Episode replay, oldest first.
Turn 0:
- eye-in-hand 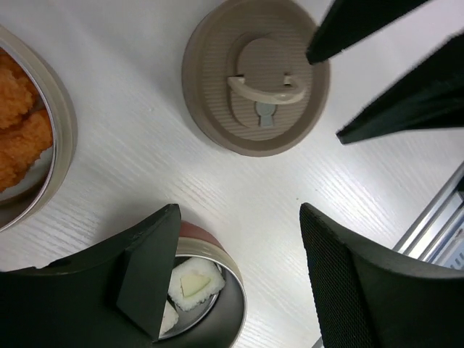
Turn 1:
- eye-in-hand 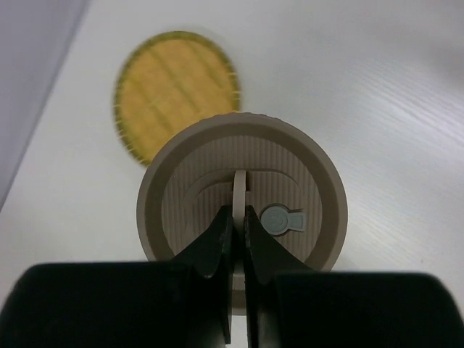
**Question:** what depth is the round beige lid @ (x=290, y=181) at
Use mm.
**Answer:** 149mm

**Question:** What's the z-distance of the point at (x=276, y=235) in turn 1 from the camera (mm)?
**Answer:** 151mm

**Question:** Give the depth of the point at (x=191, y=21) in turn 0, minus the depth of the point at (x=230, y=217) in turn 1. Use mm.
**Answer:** 72mm

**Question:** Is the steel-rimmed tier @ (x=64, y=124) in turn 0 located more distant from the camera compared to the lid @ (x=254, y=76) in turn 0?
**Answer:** No

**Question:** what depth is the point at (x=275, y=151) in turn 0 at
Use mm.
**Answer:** 223mm

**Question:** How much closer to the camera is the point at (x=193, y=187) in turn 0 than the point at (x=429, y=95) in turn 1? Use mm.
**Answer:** 65mm

